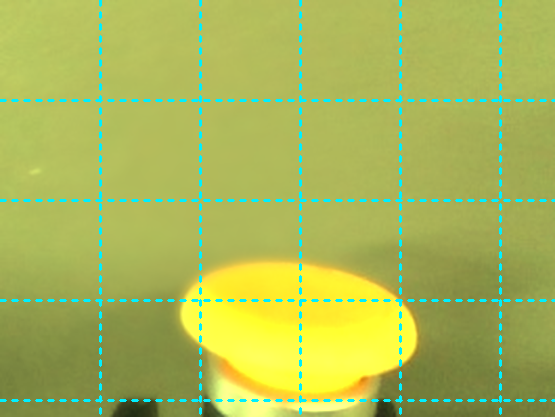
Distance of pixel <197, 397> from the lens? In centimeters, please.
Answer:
About 20.7 cm.
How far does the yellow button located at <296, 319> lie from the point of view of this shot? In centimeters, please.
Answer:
About 13.3 cm.
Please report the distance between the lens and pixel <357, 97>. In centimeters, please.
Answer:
About 19.1 cm.
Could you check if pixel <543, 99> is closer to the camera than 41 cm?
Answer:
Yes.
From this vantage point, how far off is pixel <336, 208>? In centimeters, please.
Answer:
About 19.6 cm.
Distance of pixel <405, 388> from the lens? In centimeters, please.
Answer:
About 20.1 cm.
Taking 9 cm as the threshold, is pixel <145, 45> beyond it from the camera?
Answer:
Yes.
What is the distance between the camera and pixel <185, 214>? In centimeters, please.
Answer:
About 19.9 cm.
